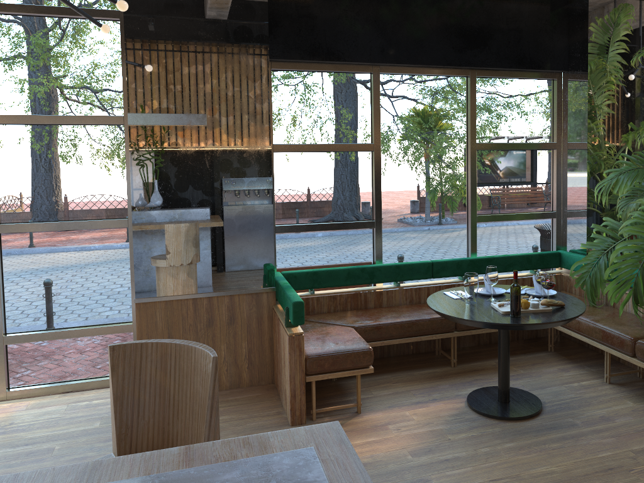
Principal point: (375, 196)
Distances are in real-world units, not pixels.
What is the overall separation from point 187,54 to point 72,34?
97cm

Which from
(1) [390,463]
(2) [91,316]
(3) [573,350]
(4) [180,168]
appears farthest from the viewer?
(3) [573,350]

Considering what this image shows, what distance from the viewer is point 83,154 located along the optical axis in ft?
14.3

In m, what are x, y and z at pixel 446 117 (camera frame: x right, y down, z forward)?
(0.67, -0.75, 5.30)

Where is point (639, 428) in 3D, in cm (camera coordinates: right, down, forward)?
(172, 151, 363)

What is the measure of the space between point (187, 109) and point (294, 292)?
158 cm

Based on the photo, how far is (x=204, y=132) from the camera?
422 cm

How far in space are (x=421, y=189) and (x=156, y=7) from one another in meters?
2.69

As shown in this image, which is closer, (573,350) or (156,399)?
(156,399)

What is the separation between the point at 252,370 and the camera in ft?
14.5

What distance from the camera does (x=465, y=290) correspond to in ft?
13.0

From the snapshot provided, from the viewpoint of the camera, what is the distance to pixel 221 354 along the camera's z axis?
14.3ft

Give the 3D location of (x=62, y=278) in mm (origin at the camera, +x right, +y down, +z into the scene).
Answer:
(-2445, 642, 4368)

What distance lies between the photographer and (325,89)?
16.2 ft

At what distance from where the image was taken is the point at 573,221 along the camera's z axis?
5525mm

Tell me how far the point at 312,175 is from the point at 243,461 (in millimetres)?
3954

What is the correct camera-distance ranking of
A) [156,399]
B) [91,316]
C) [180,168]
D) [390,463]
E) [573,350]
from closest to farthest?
[156,399] < [390,463] < [180,168] < [91,316] < [573,350]

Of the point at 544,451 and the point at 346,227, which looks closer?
the point at 544,451

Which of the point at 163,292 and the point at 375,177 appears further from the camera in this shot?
the point at 375,177

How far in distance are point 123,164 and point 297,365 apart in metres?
2.16

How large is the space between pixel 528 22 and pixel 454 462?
397 cm

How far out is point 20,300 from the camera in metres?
4.29

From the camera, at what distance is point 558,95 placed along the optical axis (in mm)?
5600
